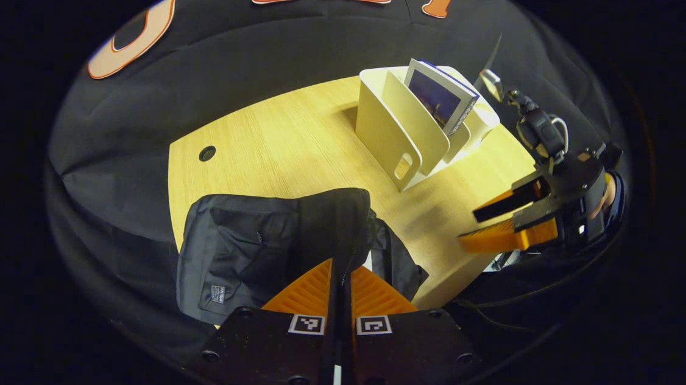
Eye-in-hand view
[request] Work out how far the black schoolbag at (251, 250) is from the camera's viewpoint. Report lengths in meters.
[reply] ~0.299 meters
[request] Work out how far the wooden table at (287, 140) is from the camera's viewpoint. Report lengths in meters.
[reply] ~0.462 meters
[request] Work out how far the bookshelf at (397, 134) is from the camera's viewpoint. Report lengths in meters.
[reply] ~0.324 meters
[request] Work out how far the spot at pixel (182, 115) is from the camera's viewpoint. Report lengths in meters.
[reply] ~0.375 meters
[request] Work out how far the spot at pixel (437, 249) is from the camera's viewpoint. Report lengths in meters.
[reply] ~0.366 meters
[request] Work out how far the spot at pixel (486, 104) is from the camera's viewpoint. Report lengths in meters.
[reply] ~0.361 meters
